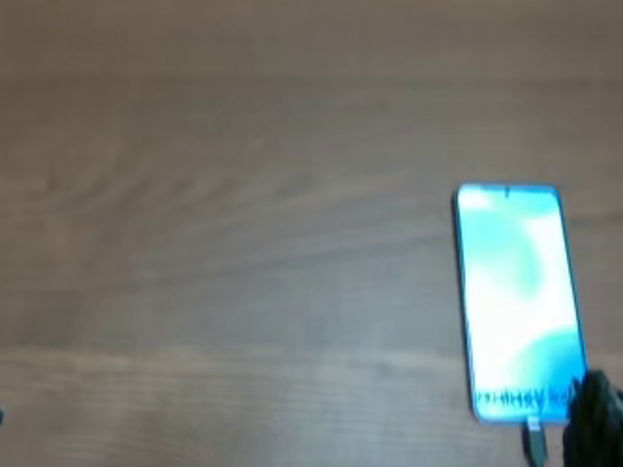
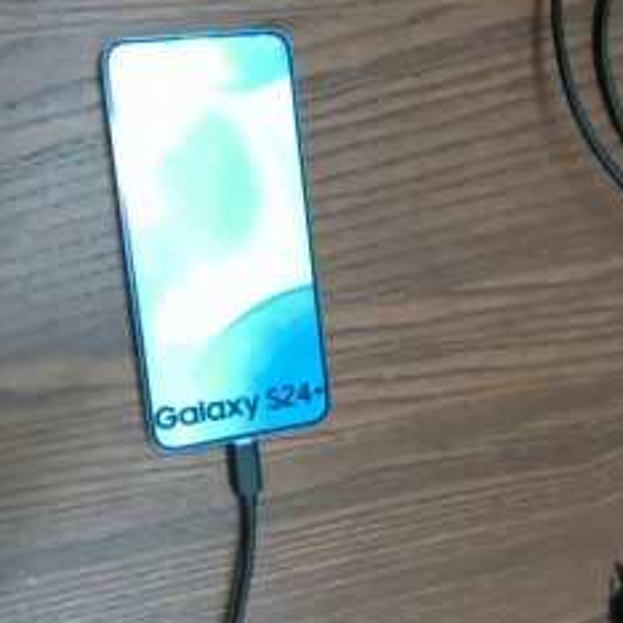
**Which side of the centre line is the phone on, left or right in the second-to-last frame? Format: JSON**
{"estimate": "right"}

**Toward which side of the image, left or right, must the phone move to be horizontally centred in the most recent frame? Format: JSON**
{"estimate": "right"}

